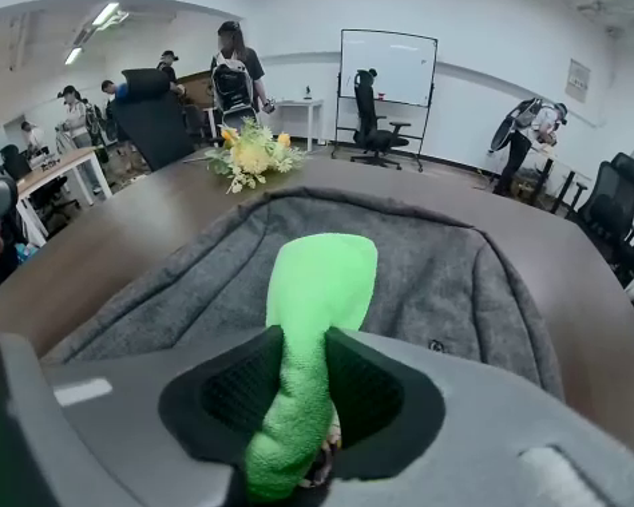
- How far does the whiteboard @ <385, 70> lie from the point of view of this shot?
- It's roughly 184.0 centimetres from the lens.
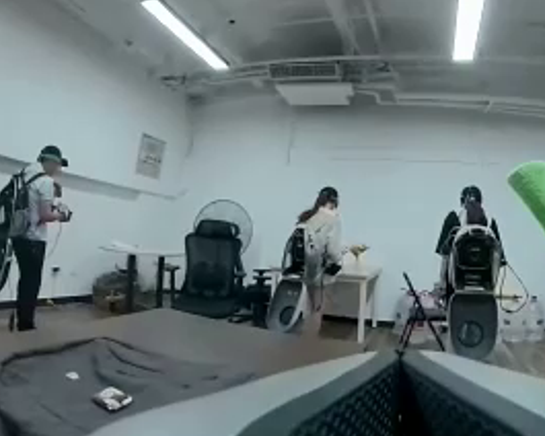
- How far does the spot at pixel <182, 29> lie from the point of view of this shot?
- It's roughly 268.8 centimetres from the lens.
